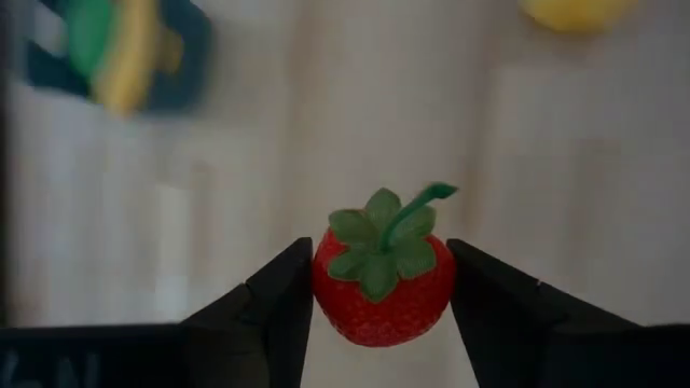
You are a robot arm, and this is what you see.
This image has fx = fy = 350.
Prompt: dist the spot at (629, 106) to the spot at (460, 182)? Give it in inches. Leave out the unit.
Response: 3.6

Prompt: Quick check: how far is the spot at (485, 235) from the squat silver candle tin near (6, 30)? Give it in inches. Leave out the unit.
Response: Squat silver candle tin not visible

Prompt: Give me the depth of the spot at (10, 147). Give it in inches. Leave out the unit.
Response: 15.2

